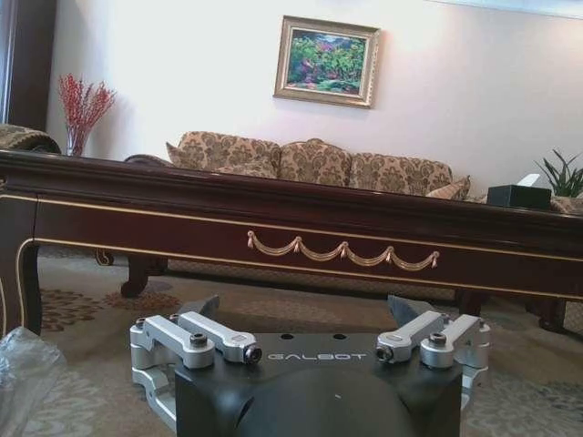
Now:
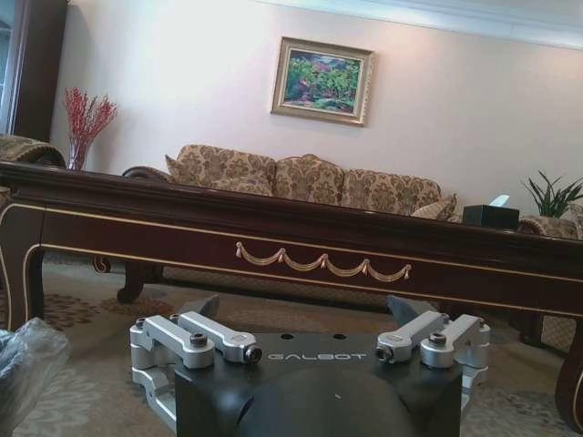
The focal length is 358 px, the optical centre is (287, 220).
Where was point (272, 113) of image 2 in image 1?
[275, 96]
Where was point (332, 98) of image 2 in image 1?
[337, 79]
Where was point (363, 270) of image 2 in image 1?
[386, 259]
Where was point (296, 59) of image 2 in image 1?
[299, 39]
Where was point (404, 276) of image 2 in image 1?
[432, 264]
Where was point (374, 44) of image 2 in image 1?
[380, 20]
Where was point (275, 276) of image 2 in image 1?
[291, 267]
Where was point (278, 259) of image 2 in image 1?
[293, 249]
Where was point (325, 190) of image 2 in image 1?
[332, 175]
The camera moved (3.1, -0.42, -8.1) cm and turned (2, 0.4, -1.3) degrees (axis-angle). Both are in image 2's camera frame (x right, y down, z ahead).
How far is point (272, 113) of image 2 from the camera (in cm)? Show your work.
Match in image 1: (275, 96)
Lens distortion: small
Corrected for the turn = (275, 96) rotated by (-2, -0.4, 1.3) degrees = (275, 110)
Parallax in x = 275 − 272 = 3 px, too small to triangulate
Estimated depth ≈ 299.5 cm
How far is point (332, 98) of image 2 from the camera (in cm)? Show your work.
Match in image 1: (337, 79)
Lens distortion: small
Corrected for the turn = (337, 79) rotated by (-2, -0.4, 1.3) degrees = (337, 94)
Parallax in x = 337 − 332 = 5 px, too small to triangulate
Estimated depth ≈ 299.8 cm
